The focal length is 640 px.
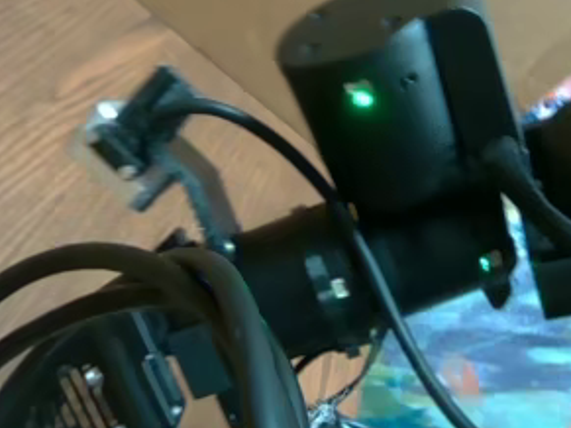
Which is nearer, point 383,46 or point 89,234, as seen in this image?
point 383,46

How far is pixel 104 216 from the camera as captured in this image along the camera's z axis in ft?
1.926

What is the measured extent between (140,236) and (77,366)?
39.9 cm

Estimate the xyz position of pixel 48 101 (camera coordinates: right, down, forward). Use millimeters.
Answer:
(-231, -110, 630)

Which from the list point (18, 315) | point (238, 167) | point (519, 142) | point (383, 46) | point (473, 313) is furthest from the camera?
point (473, 313)

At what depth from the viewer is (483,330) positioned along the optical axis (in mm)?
1042

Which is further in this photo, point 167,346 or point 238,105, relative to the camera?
point 238,105

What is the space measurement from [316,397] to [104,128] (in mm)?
443

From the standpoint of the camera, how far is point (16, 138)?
1.892 ft

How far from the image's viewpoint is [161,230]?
2.043 ft

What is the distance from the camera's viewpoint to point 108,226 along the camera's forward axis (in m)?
0.582

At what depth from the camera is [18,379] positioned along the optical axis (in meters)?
0.214

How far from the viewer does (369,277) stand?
9.25 inches

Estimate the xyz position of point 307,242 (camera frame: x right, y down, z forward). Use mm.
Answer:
(8, 11, 242)

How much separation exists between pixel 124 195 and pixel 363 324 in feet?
0.343

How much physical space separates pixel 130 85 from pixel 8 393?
55.1 centimetres

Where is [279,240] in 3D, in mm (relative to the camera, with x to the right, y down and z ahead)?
(-2, 10, 246)

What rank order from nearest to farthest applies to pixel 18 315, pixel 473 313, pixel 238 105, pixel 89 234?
pixel 18 315 < pixel 89 234 < pixel 238 105 < pixel 473 313

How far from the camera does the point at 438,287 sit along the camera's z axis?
24.2cm

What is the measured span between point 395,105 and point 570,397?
105.7 centimetres

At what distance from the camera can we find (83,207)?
1.898ft
